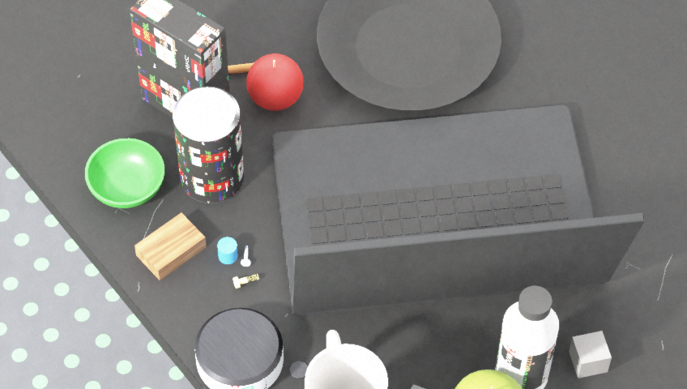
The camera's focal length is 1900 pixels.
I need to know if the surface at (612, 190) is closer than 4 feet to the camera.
no

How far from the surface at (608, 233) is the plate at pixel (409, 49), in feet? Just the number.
1.3

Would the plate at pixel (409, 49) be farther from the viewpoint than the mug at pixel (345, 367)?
yes

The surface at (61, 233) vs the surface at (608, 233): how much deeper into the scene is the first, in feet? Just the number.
4.0

